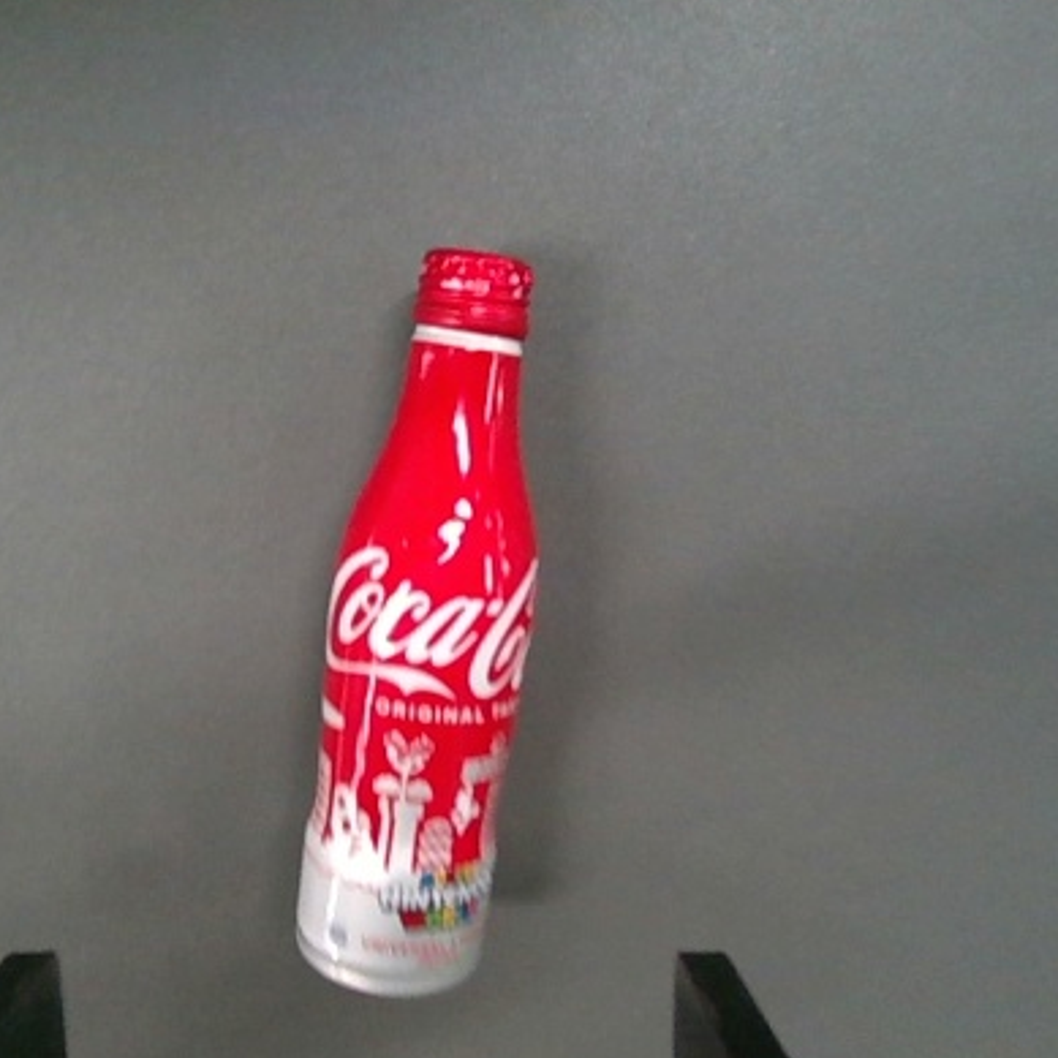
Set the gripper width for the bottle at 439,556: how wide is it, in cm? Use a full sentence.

A gripper closing on the bottle at 439,556 needs an opening of about 4.9cm.

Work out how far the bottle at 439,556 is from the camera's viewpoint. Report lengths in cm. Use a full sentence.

From where the picture was taken, the bottle at 439,556 is about 24.4cm away.

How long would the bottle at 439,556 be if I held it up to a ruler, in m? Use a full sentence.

The longest side of the bottle at 439,556 is approximately 0.184m.

